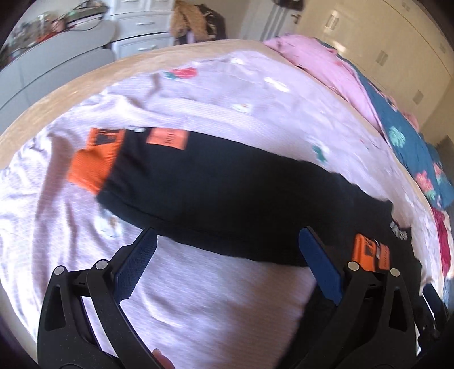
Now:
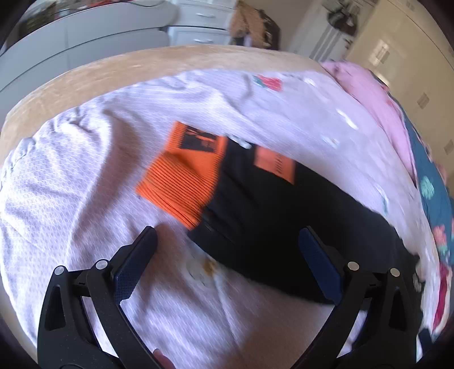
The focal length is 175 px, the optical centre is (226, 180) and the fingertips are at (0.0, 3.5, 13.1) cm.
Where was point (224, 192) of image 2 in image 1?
[118, 166]
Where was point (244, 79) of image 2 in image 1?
[151, 78]
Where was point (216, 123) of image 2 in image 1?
[126, 120]
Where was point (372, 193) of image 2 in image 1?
[296, 143]
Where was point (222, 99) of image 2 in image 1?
[126, 101]
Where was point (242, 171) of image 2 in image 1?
[137, 149]
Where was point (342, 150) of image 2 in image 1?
[258, 112]
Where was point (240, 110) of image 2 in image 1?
[141, 105]
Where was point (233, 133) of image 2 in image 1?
[136, 124]
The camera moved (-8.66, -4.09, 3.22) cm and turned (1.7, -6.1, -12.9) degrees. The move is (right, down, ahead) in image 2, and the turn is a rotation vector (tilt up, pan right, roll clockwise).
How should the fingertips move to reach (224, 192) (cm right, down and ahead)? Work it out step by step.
Same point in image 1: (118, 166)
Lens distortion: too large to triangulate
Depth by eye ~ 13.7 cm
Right of the camera = (x - centre x) * depth / focal length = (224 - 226) * 13.7 / 175 = -0.2 cm
Down from the camera = (y - centre y) * depth / focal length = (192 - 180) * 13.7 / 175 = 0.9 cm
Offset = (right, down, depth) - fingertips = (-0.2, 0.9, 13.7) - (0.0, 3.5, 13.1) = (-0.2, -2.6, 0.6) cm
Between the fingers? no
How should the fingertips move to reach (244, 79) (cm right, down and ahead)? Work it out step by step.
Same point in image 1: (151, 78)
Lens distortion: too large to triangulate
Depth by eye ~ 23.5 cm
Right of the camera ~ 2.7 cm
Down from the camera ~ -15.6 cm
Offset = (right, down, depth) - fingertips = (2.7, -15.6, 23.5) - (0.0, 3.5, 13.1) = (2.7, -19.1, 10.4) cm
Between the fingers? no
